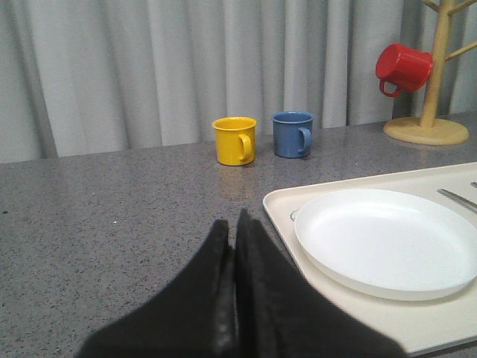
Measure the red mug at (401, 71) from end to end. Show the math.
Real span ~ 10.0 cm
Endpoints: (376, 64), (426, 79)
Span in the image = sqrt((426 - 376)**2 + (79 - 64)**2) = 52 px
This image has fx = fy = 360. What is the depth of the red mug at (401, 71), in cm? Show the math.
Distance = focal length * real span / span in the image = 360 * 10.0 / 52 = 69.2 cm
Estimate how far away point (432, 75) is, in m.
0.702
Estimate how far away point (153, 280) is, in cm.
36.4
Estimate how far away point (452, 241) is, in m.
0.388
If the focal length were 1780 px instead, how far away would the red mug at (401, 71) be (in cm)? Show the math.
Distance = focal length * real span / span in the image = 1780 * 10.0 / 52 = 342.3 cm
